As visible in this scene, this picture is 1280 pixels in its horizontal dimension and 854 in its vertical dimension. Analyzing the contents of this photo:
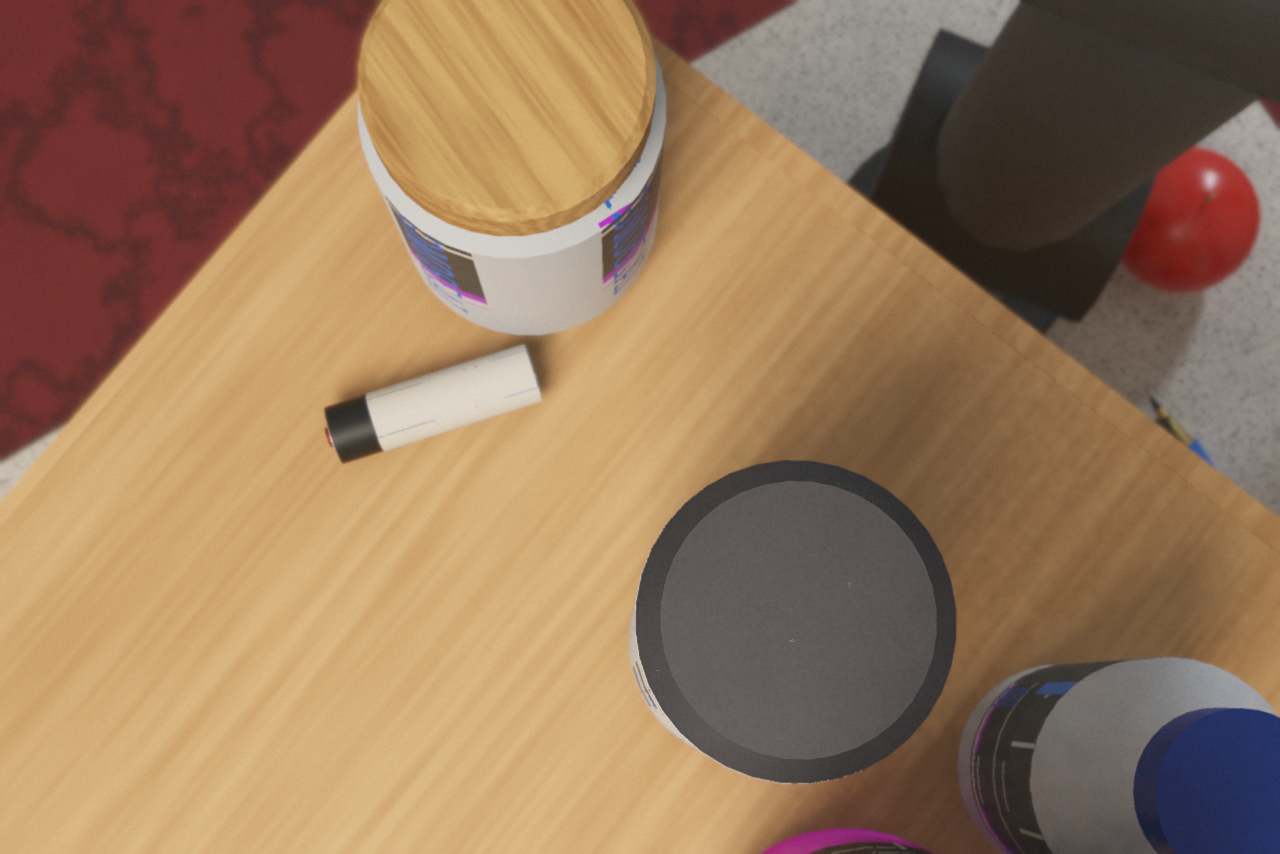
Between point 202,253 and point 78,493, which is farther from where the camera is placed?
point 202,253

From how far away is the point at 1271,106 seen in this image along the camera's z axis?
176.1 centimetres

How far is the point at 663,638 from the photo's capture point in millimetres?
283

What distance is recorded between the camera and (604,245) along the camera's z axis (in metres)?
0.36

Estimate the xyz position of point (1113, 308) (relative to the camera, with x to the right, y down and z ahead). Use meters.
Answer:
(0.242, -0.061, 0.897)

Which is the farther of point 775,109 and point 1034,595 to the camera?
point 775,109

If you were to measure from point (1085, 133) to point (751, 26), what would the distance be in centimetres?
128.6

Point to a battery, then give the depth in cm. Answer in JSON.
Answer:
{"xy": [431, 404], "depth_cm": 41.0}

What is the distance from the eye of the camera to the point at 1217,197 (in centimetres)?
83.7

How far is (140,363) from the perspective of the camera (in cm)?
42.5

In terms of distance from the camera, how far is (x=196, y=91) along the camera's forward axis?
1.75 m

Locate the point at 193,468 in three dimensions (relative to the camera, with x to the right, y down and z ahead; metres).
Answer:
(-0.107, 0.010, 0.421)

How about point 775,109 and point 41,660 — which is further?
point 775,109

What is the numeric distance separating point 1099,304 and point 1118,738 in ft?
2.01

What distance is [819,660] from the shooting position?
0.929 feet

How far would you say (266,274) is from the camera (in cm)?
42.8

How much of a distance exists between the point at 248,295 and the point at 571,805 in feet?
0.48
